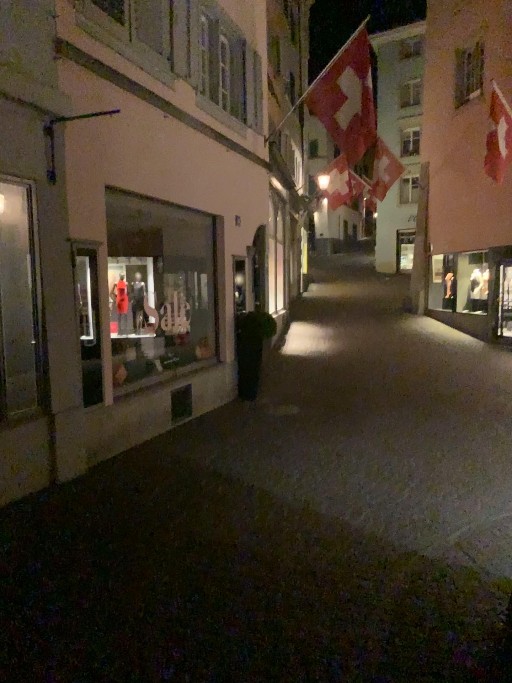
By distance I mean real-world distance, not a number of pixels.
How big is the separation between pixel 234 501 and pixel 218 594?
140 centimetres

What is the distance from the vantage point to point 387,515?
4.53 m

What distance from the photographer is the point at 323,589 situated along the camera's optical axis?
129 inches

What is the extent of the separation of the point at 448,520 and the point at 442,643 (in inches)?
71.5

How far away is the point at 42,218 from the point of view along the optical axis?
4.60 metres

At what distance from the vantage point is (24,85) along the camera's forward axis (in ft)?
14.2

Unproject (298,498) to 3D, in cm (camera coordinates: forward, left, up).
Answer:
(470, -36, -136)

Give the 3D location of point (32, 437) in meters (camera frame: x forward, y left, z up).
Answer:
(4.49, 1.76, -0.82)

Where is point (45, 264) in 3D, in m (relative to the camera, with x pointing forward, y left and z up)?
(4.65, 1.71, 0.57)

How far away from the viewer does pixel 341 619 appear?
2.98 meters

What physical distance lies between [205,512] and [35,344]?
1.90 metres

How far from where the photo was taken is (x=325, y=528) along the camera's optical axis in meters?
4.20

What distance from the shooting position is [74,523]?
392 cm

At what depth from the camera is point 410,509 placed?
4.64 metres

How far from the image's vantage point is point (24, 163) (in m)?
4.40
